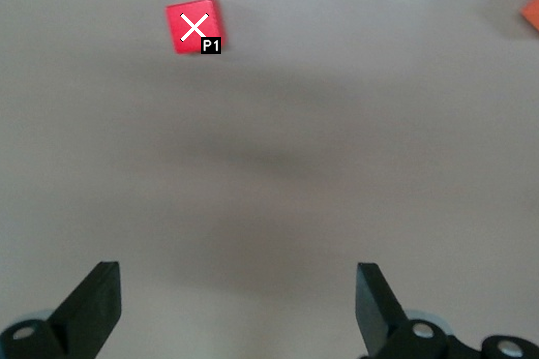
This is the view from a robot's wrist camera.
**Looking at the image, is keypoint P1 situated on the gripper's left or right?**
left

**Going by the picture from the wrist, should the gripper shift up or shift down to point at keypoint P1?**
up

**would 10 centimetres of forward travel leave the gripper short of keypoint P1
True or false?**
true

